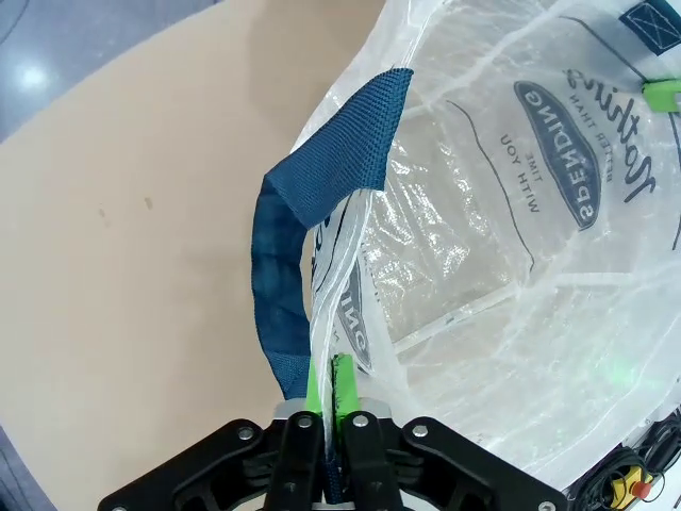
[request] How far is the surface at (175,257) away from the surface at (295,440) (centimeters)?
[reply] 32.7 cm
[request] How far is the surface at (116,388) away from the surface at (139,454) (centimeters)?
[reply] 8.5 cm
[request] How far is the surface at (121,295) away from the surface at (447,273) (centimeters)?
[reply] 34.6 cm
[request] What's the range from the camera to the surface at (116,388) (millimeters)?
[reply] 364 mm
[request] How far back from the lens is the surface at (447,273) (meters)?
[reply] 0.391 m
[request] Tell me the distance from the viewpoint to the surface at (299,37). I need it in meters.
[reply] 0.380 m
